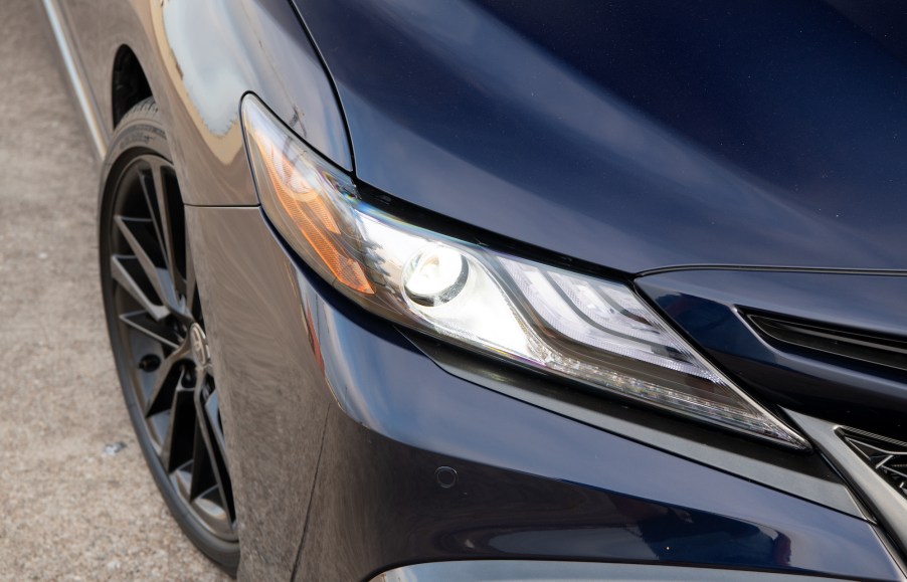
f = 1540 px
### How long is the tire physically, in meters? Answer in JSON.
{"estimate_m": 0.63}

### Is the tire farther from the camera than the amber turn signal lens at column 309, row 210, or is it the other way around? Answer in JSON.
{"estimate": "tire"}

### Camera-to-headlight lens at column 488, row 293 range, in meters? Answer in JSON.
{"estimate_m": 1.55}

